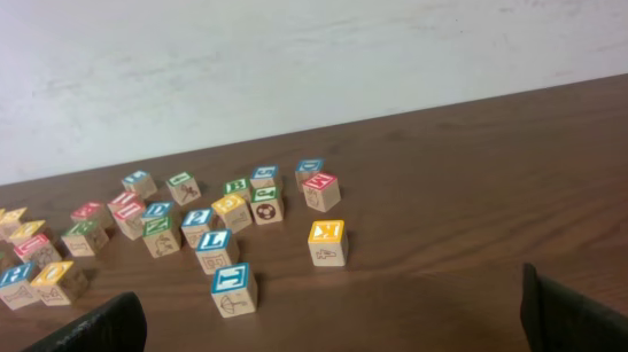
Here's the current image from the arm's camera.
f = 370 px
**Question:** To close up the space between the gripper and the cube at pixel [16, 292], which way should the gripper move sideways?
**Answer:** Left.

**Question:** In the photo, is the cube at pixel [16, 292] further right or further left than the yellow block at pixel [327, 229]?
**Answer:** Left.

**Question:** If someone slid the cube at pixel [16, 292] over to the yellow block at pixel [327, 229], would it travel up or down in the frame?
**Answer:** Up.

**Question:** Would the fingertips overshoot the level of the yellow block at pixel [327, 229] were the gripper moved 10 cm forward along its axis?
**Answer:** Nope.

